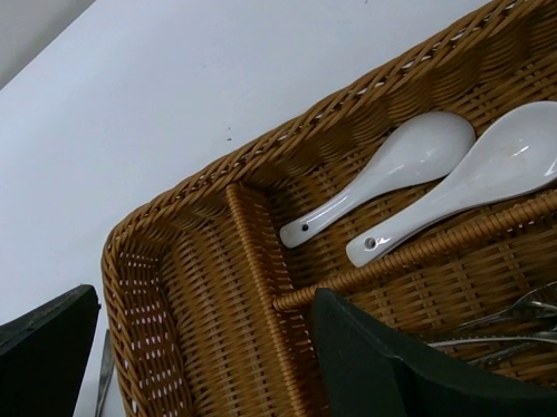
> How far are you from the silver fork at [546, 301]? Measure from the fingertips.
About 19.4 centimetres straight-line.
